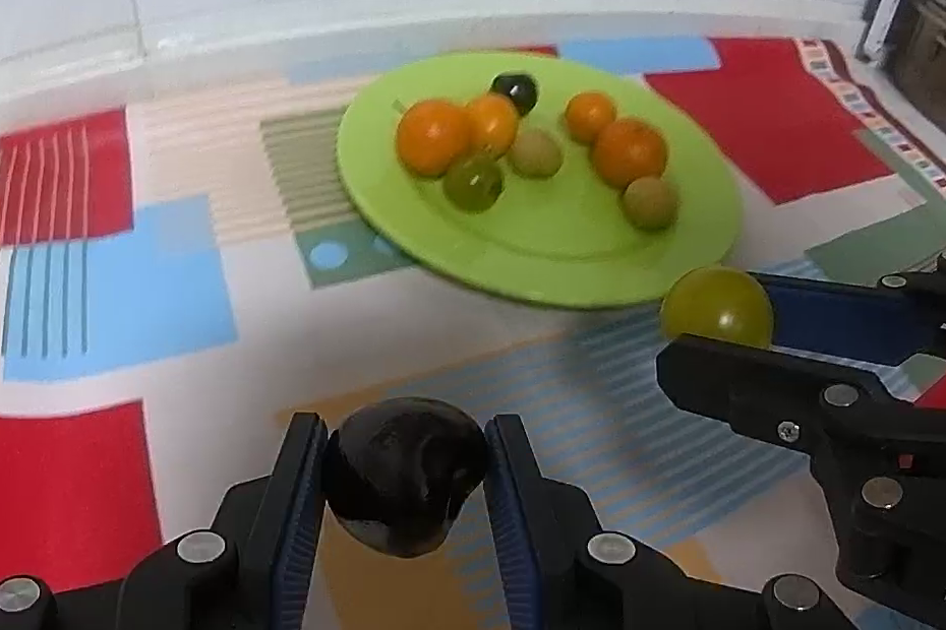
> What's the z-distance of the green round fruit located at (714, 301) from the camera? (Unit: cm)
12.9 cm
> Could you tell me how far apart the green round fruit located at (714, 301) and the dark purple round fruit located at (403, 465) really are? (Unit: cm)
8.0 cm
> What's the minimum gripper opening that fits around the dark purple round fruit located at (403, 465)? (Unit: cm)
2.5 cm
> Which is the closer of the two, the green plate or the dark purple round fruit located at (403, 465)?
the dark purple round fruit
